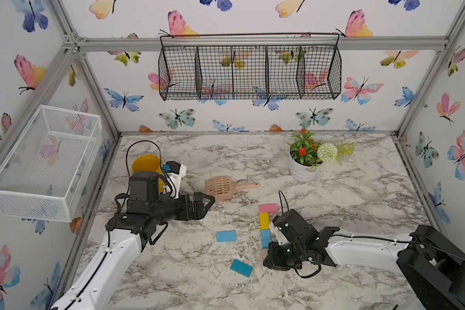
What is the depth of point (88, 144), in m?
0.71
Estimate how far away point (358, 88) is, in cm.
111.9
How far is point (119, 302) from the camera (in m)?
0.83
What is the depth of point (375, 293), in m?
0.84
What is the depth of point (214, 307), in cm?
81.6
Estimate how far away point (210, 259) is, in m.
0.90
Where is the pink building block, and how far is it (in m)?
(263, 208), 1.023 m
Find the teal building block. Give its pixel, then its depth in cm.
(246, 270), 88.0 cm
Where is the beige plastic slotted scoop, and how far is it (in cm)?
(220, 187), 104.7 cm
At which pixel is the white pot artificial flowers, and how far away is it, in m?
(307, 155), 0.970 m
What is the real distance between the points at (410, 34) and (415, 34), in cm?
1.9
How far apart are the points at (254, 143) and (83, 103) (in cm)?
63.6
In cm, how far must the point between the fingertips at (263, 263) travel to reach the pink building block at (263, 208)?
20.1
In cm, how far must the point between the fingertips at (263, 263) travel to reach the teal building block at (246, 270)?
5.5
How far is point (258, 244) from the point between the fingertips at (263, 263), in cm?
7.1
